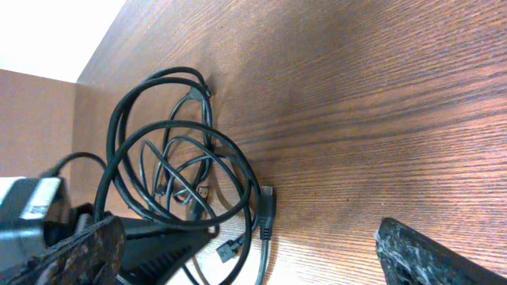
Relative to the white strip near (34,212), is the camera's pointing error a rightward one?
yes
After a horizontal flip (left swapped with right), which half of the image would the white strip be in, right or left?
right
